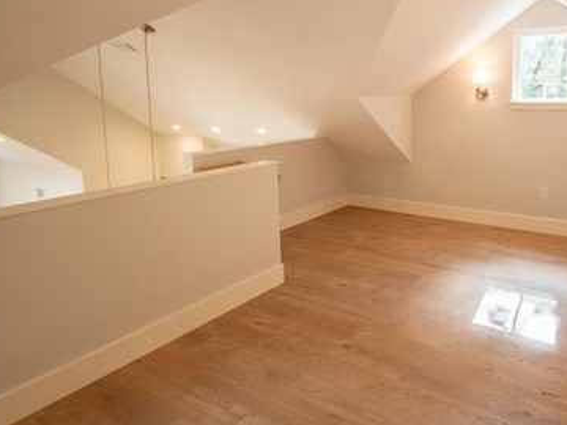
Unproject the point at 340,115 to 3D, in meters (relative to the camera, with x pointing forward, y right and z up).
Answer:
(5.11, 0.66, 1.09)

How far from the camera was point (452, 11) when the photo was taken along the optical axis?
383cm

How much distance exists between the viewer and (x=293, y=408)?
94.2 inches

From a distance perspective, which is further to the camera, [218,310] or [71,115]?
[71,115]

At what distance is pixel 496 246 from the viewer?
4.61 metres

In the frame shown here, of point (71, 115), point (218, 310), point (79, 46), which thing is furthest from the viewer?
point (71, 115)

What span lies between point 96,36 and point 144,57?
3.29 m

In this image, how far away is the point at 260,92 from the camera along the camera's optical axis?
5.18 metres

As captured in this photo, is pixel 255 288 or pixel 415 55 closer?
pixel 255 288

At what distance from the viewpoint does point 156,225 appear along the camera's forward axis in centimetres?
293

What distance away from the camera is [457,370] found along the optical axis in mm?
2586

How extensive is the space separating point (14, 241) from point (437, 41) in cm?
382

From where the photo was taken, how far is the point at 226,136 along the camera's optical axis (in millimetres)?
7356

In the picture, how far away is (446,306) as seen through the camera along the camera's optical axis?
3378 millimetres

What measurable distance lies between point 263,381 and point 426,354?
975 mm

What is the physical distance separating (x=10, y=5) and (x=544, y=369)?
312 cm

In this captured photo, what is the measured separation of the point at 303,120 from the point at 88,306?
11.8 ft

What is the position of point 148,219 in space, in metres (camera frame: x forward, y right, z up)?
(2.88, -0.79, -0.04)

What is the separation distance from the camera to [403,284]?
12.6 feet

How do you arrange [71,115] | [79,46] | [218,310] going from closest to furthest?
[79,46], [218,310], [71,115]

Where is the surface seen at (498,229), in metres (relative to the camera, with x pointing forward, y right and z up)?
(5.20, 2.52, -0.19)

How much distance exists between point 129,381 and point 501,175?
173 inches

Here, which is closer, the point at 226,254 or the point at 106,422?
the point at 106,422
